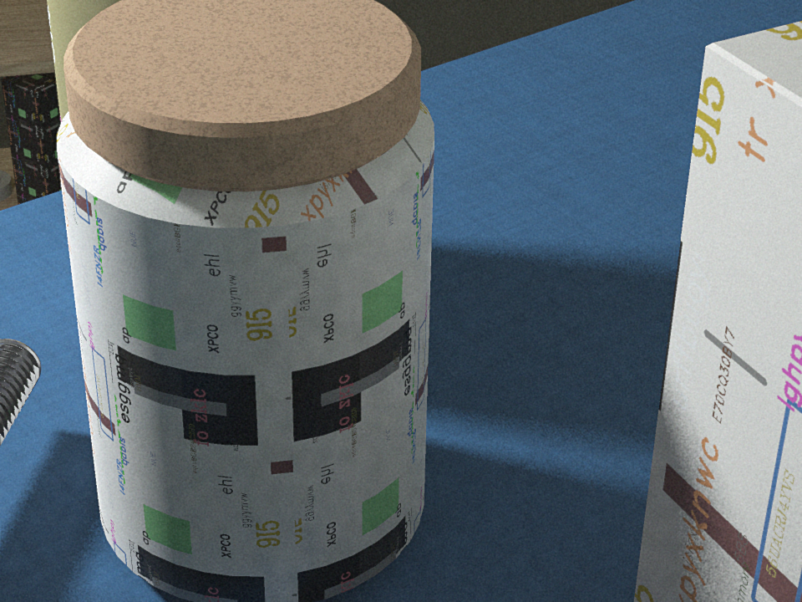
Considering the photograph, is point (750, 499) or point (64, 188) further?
point (64, 188)

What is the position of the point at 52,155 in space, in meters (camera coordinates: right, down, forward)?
(-0.436, -0.181, 2.060)

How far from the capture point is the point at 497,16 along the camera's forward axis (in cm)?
274.1

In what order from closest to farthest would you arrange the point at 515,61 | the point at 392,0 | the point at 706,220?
the point at 706,220, the point at 515,61, the point at 392,0

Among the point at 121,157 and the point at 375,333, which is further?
the point at 375,333

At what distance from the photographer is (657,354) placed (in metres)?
0.469

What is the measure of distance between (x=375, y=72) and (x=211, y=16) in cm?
4.3

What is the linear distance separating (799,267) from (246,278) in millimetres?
112

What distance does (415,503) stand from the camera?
15.42 inches

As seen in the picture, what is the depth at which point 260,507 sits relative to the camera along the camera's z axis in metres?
0.357

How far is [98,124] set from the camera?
0.321 metres

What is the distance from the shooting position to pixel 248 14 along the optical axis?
0.350 metres

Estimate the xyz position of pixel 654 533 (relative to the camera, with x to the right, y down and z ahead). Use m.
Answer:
(0.050, 0.046, 0.325)

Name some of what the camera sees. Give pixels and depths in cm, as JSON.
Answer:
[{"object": "jar", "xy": [251, 288], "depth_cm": 32.5}]

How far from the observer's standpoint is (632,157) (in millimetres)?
563

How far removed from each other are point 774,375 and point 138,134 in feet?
0.417

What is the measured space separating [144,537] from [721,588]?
134mm

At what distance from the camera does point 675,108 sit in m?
0.593
